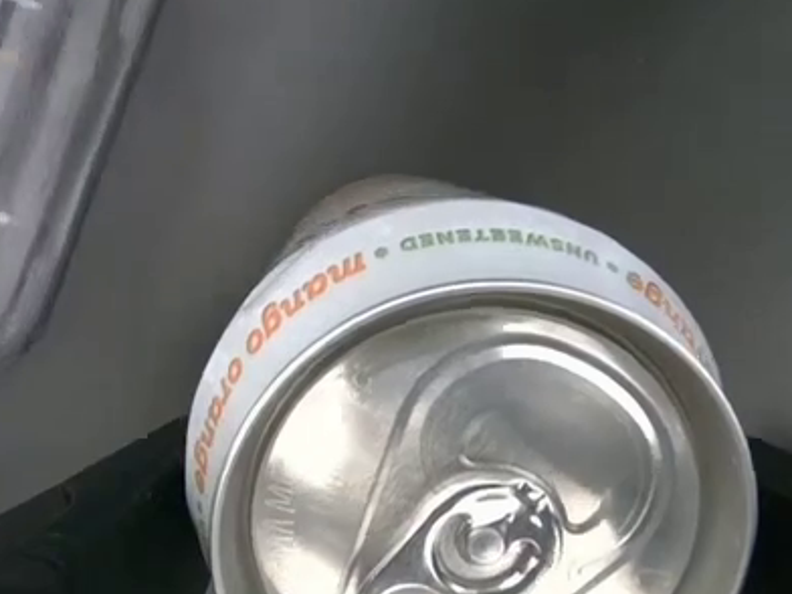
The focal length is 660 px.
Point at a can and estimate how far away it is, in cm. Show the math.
Location: (469, 481)
Opposite edges: (190, 428), (738, 428)
Apparent size = 738 - 190 = 548 px
Physical size ~ 6.3 cm
Distance = focal length * physical size / apparent size = 660 * 6.3 / 548 = 7.6 cm
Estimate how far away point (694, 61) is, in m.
0.186
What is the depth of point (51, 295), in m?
0.169
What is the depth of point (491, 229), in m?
0.073
